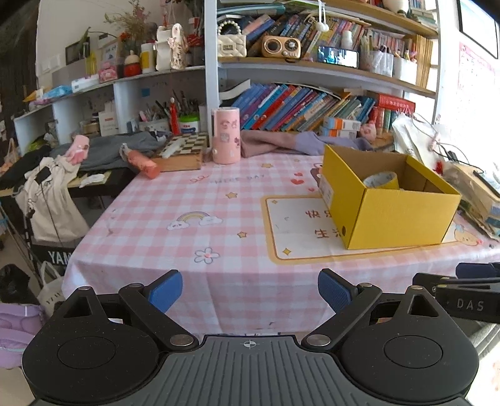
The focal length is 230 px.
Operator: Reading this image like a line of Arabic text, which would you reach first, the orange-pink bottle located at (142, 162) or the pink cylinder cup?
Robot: the pink cylinder cup
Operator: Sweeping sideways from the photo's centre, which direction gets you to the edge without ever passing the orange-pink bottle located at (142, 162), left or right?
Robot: right
